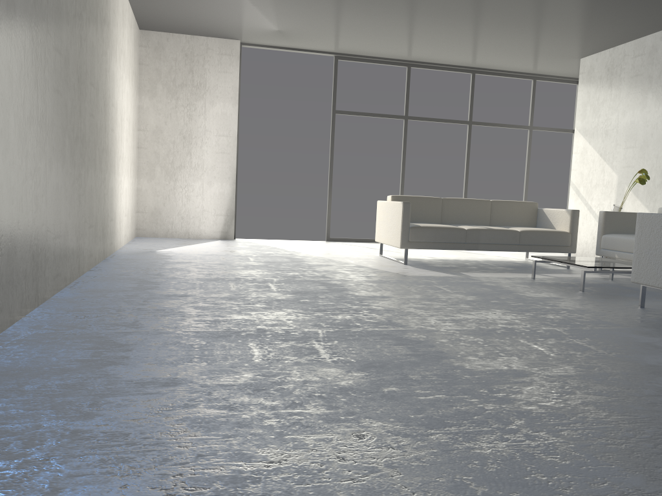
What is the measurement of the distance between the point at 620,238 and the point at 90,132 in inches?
182

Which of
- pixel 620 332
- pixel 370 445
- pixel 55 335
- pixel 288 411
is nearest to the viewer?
pixel 370 445

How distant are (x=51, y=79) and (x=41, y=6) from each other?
361 mm

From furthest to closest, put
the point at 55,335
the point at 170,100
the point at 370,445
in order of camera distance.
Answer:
the point at 170,100
the point at 55,335
the point at 370,445

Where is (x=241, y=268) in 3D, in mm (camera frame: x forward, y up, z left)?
(4555, -167, 711)

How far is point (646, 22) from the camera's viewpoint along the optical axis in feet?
18.9

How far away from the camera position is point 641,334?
280 centimetres

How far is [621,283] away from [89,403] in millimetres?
4399

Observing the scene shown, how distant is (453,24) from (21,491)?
239 inches

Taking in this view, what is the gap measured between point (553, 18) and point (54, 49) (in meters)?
4.79

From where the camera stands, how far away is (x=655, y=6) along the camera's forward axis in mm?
5294

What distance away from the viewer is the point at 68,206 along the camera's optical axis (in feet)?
11.2

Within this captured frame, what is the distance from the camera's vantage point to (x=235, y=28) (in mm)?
6655

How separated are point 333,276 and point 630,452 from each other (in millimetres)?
3066

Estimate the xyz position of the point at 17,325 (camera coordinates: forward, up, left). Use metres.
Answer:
(2.41, -0.33, 1.31)

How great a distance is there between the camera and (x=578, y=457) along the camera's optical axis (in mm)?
1383

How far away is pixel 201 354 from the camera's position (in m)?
2.10

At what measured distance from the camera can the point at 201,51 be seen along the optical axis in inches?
278

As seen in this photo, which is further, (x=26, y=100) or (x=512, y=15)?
(x=512, y=15)

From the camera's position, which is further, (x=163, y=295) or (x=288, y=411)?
(x=163, y=295)

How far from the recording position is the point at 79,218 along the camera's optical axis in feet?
12.2

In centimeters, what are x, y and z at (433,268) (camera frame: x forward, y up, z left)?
(517, -19, -92)

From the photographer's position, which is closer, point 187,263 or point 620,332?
point 620,332
